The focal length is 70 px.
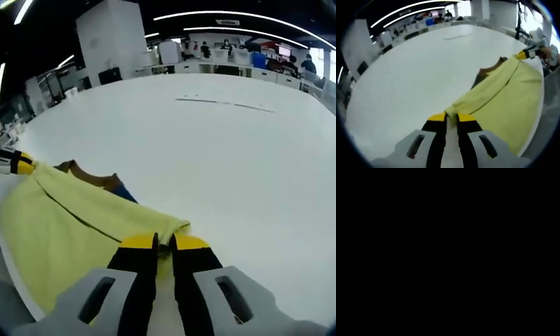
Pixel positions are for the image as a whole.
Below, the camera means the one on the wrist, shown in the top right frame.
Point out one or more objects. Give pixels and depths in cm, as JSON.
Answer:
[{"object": "yellow garment", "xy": [500, 93], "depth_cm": 13.6}]

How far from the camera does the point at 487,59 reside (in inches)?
9.25

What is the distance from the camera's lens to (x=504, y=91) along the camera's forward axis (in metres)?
0.137

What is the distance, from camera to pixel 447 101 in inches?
6.02

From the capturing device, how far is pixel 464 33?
0.492m

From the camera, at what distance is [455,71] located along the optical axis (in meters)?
0.211

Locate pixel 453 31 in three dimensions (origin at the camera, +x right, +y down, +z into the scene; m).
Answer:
(0.028, -0.464, 0.574)

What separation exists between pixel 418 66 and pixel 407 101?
14.1 centimetres

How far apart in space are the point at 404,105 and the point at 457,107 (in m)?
0.134

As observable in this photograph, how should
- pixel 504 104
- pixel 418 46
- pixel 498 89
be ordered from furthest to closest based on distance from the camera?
pixel 418 46
pixel 498 89
pixel 504 104

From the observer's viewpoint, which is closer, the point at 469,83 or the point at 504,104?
the point at 504,104

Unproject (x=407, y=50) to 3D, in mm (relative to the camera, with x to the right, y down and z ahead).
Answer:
(-285, -209, 405)

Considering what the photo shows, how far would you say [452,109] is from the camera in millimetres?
118

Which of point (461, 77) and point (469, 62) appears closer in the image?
point (461, 77)

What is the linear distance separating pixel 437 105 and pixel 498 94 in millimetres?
135

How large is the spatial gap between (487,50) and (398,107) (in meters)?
0.382

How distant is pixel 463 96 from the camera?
13.4 centimetres

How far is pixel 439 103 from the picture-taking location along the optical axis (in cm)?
15.1
